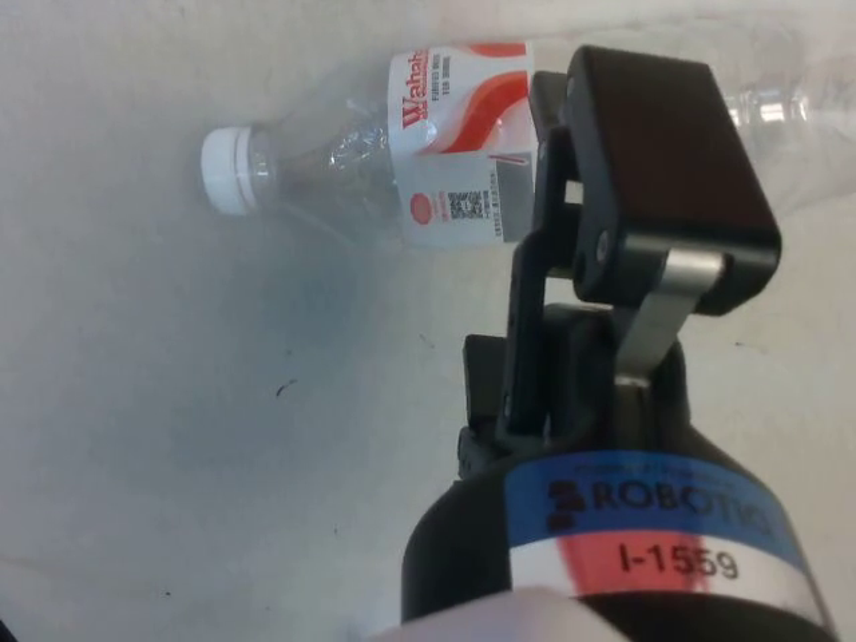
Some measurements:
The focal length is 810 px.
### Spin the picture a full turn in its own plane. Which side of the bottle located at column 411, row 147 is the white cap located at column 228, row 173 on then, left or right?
left

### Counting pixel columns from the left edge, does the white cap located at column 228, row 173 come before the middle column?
yes

